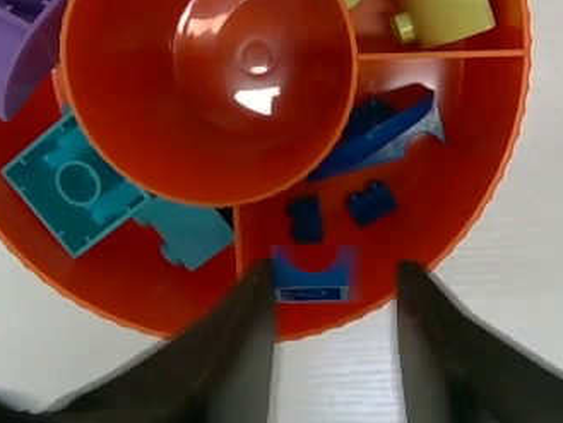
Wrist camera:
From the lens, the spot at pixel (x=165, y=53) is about 8 inches away.
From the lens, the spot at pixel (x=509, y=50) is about 6 inches away.
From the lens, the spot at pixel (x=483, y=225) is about 10 inches away.
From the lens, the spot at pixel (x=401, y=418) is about 11 inches away.
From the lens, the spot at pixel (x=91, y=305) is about 7 inches away.
